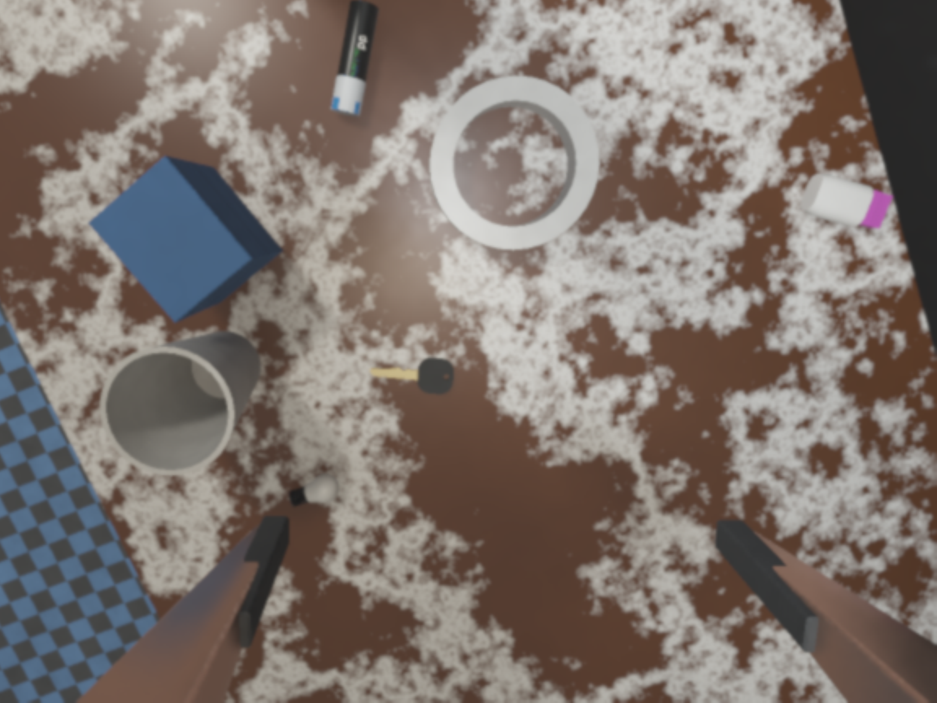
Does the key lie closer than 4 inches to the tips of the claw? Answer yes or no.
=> No
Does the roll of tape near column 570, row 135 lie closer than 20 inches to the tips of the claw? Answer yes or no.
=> Yes
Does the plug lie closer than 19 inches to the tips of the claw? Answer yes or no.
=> Yes
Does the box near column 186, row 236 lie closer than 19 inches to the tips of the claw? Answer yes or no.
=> Yes
